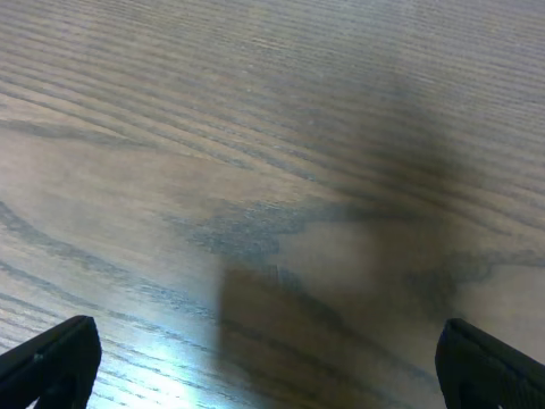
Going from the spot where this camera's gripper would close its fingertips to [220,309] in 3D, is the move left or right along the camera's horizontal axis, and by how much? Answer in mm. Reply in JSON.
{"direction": "left", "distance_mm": 21}

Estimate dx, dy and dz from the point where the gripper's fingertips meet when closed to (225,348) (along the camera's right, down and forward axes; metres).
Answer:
(-0.019, 0.033, 0.074)

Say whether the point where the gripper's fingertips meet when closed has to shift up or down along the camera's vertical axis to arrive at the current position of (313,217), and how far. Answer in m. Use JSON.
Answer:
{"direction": "up", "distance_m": 0.027}

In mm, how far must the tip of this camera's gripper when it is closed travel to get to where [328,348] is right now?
85

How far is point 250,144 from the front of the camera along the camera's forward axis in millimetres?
199

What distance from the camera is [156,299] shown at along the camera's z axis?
6.94 inches

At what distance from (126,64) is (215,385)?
183 mm

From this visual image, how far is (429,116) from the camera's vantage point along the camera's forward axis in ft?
0.660

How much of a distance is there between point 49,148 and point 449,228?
21.6cm

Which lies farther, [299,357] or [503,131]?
[503,131]

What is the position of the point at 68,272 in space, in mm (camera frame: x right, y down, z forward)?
(-102, 34, 181)

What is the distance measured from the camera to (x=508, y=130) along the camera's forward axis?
19.8 cm

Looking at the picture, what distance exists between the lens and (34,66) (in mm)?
217

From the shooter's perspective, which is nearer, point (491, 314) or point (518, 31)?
point (491, 314)

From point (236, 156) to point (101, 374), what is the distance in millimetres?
124

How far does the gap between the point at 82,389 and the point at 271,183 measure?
0.127m

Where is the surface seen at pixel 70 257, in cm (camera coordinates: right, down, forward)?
(-10.2, 2.7, 18.3)

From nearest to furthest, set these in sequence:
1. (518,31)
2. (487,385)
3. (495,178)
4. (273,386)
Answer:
(487,385)
(273,386)
(495,178)
(518,31)

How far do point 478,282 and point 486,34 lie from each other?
144 millimetres

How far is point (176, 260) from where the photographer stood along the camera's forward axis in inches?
7.14

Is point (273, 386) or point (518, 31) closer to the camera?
point (273, 386)

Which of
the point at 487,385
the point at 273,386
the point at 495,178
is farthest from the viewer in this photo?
the point at 495,178

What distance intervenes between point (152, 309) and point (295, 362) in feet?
0.235

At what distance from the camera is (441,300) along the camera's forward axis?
0.174 metres

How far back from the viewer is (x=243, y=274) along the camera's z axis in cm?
17.9

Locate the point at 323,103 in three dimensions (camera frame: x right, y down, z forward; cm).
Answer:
(2.8, -5.6, 20.5)

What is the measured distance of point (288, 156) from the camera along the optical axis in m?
0.197
